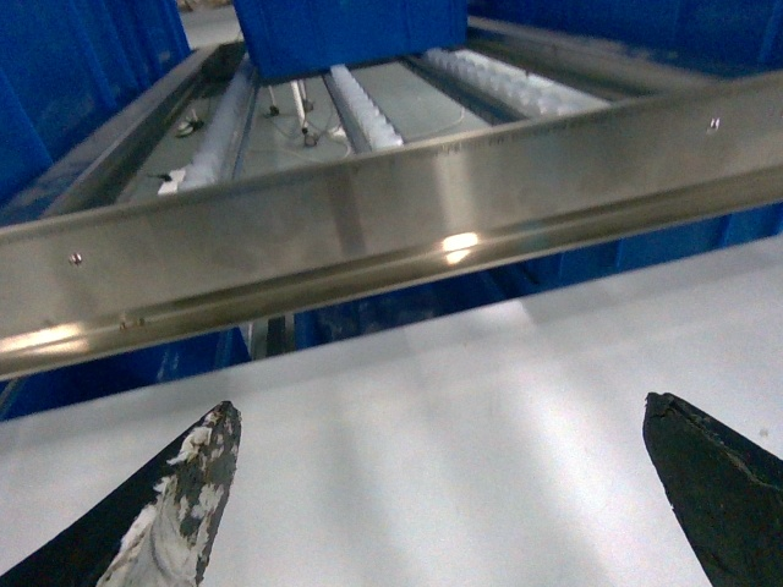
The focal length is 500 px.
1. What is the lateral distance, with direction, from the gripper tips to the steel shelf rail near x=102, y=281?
left by 7.2 inches
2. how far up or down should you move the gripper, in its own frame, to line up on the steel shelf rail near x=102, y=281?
down by 2.6 inches
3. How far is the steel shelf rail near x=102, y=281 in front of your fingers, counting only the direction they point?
7.2 inches
